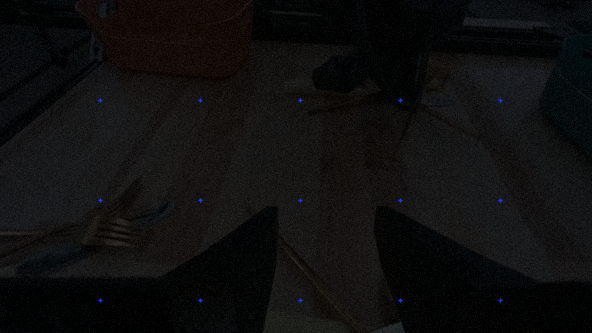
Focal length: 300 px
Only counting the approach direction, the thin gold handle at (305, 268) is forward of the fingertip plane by 79 mm.
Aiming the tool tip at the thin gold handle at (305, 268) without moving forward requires 7 mm left and 88 mm down.
